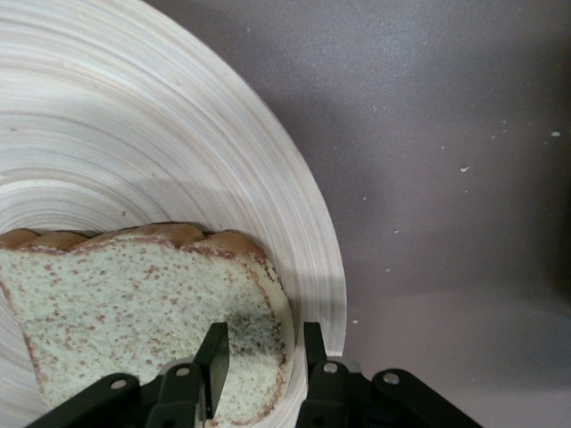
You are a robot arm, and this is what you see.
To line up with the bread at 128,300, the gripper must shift left.
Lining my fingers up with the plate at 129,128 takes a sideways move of 5.9 cm left.
